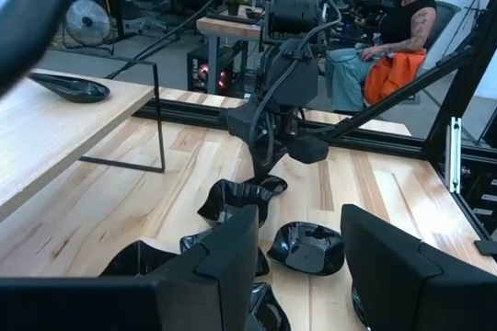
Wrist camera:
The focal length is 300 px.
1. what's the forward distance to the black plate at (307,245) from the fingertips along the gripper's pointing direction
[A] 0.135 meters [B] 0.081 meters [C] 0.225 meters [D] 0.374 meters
C
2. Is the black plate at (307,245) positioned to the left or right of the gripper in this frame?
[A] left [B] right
B
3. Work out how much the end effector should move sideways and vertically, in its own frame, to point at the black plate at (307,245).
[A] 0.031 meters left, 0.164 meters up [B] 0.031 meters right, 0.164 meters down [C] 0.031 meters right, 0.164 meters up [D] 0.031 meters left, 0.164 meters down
B
